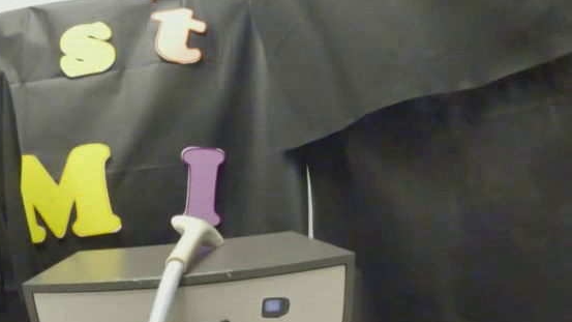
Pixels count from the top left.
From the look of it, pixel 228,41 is 1158 mm from the camera.
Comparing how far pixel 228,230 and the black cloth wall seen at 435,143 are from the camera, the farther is pixel 228,230.
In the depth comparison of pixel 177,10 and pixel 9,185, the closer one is pixel 9,185.
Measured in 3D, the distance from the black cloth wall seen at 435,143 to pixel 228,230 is 752 mm.
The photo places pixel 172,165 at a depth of 1015 mm.
